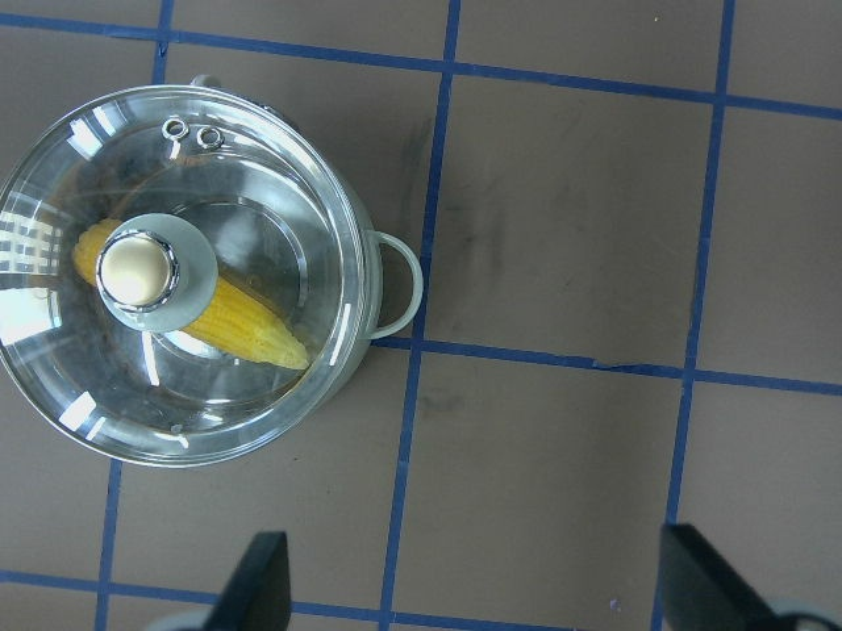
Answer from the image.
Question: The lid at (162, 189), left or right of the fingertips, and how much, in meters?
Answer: left: 0.205

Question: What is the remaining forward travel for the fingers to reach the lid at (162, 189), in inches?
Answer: 11.8

